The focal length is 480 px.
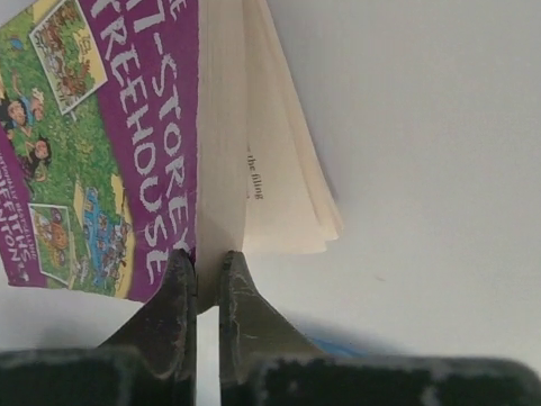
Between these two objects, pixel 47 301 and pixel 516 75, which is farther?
pixel 47 301

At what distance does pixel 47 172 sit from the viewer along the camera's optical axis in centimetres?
24.9

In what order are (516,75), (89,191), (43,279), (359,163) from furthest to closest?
1. (43,279)
2. (89,191)
3. (359,163)
4. (516,75)

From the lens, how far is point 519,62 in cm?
16.7

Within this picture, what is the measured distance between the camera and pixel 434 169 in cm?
18.8

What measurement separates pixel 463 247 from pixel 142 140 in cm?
13.7

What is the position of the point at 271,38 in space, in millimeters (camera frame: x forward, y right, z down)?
(190, 0, -64)

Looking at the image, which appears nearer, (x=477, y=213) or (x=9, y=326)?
(x=477, y=213)

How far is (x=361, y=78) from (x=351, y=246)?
7.0 centimetres

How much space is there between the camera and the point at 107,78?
0.684 feet

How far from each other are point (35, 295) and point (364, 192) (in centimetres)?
23.6

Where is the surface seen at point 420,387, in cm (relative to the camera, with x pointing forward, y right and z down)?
(3.4, 1.0, 1.2)

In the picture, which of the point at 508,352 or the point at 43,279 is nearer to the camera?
the point at 508,352

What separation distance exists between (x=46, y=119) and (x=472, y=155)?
0.647 feet

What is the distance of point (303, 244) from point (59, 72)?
14.3 centimetres

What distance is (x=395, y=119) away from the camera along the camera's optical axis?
0.187 m

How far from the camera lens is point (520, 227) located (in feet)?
0.602

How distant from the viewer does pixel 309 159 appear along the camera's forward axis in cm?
20.4

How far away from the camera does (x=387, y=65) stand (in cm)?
18.2

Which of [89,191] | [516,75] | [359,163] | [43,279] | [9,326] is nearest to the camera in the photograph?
[516,75]

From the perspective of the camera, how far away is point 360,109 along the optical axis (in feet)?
0.626

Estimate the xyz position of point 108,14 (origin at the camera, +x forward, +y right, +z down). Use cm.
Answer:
(20.1, -7.0, -8.1)
